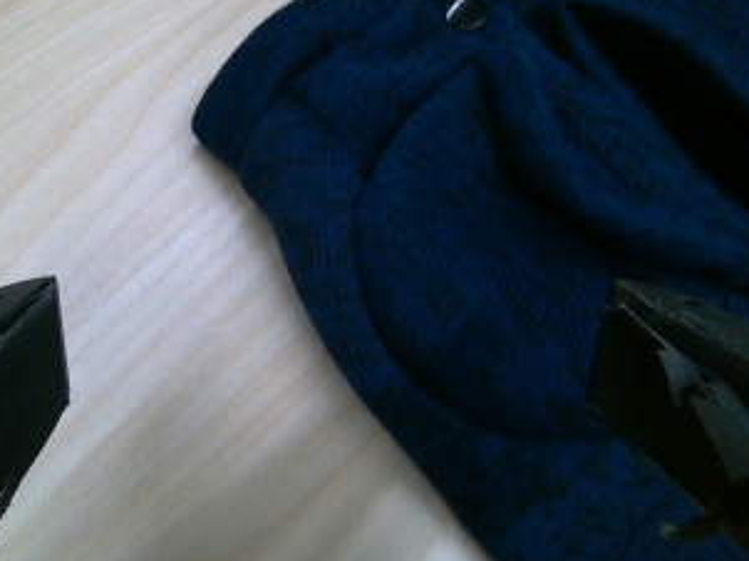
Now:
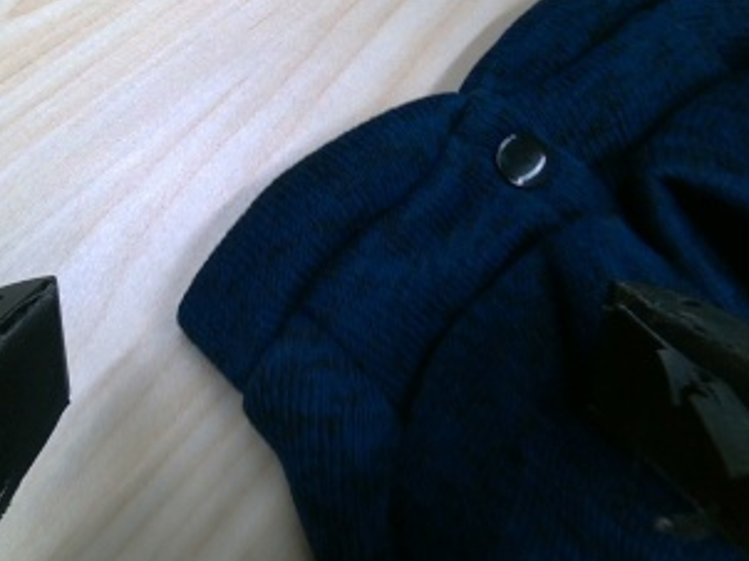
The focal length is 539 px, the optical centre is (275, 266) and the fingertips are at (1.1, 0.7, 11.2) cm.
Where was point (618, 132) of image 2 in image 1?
out of view
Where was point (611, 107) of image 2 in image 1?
out of view
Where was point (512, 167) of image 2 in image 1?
[460, 22]
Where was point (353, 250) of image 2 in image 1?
[326, 55]
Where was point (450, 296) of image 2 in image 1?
[402, 92]
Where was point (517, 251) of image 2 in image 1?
[458, 68]
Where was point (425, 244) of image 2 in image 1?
[383, 56]
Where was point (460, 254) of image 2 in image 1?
[411, 67]
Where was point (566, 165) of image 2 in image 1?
[500, 14]
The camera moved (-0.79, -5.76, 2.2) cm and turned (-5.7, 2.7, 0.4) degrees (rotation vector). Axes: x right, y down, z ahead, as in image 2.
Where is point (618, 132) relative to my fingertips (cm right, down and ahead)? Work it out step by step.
Match in image 1: out of view, so can't triangulate
Depth ≈ 13.0 cm
Right of the camera = (x - centre x) × depth / focal length = (618 - 275) × 13.0 / 539 = 8.3 cm
Down from the camera = (y - centre y) × depth / focal length = (132 - 266) × 13.0 / 539 = -3.2 cm
Offset = (right, down, depth) - fingertips = (8.3, -3.2, 13.0) - (1.1, 0.7, 11.2) = (7.2, -3.9, 1.8) cm
If I closed now, would that point be between the fingertips? no
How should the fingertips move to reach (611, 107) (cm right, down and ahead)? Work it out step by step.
Match in image 1: out of view, so can't triangulate
Depth ≈ 13.0 cm
Right of the camera = (x - centre x) × depth / focal length = (611 - 275) × 13.0 / 539 = 8.1 cm
Down from the camera = (y - centre y) × depth / focal length = (107 - 266) × 13.0 / 539 = -3.8 cm
Offset = (right, down, depth) - fingertips = (8.1, -3.8, 13.0) - (1.1, 0.7, 11.2) = (7.0, -4.5, 1.8) cm
If I closed now, would that point be between the fingertips? no
